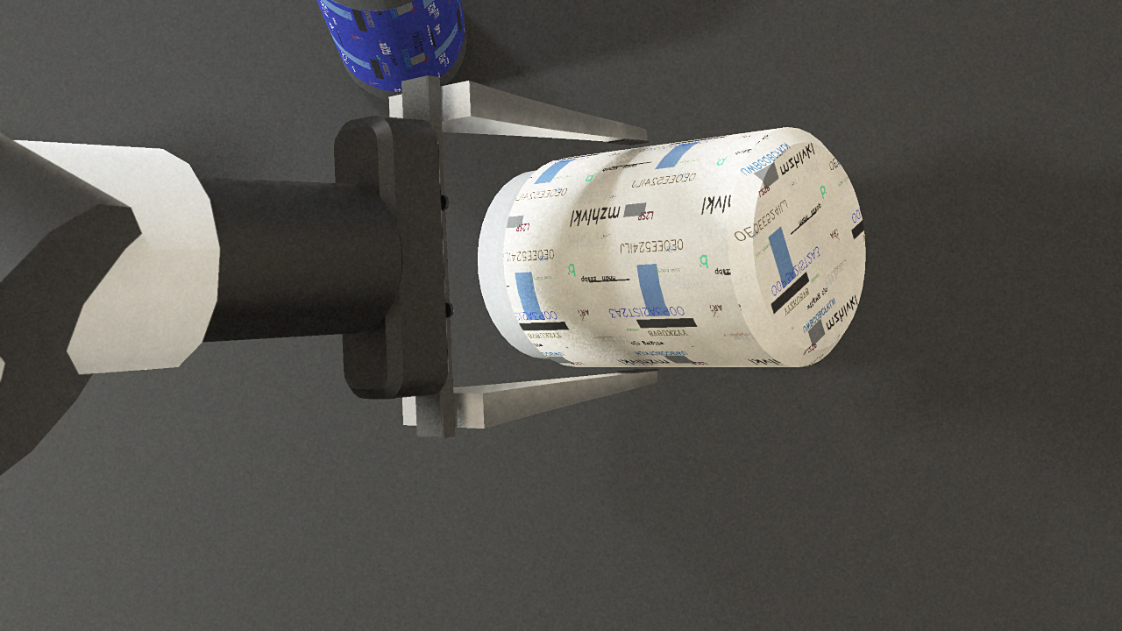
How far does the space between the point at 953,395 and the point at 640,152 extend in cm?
22.6

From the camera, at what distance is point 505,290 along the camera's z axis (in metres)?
0.542

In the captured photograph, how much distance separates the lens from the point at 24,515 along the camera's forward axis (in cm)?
63.5

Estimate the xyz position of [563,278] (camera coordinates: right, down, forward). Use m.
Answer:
(0.001, -0.014, 0.514)

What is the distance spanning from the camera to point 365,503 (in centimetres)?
63.7

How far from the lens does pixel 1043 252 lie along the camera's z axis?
661 mm

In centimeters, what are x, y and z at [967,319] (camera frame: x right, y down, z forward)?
(19.4, 0.2, 65.5)

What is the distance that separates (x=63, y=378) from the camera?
13.24 inches

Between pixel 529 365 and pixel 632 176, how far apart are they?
17.0 cm

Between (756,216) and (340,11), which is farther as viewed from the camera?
(340,11)

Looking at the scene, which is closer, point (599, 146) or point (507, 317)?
point (507, 317)

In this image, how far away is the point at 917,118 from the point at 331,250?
0.381 m

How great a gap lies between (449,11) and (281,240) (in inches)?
10.18

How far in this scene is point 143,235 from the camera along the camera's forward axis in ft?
1.099

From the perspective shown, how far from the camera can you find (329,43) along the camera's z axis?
67.6cm

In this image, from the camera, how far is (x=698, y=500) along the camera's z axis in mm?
639

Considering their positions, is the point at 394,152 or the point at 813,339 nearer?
the point at 394,152

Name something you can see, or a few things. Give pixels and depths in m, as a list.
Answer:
- jar [678, 255]: 0.476 m
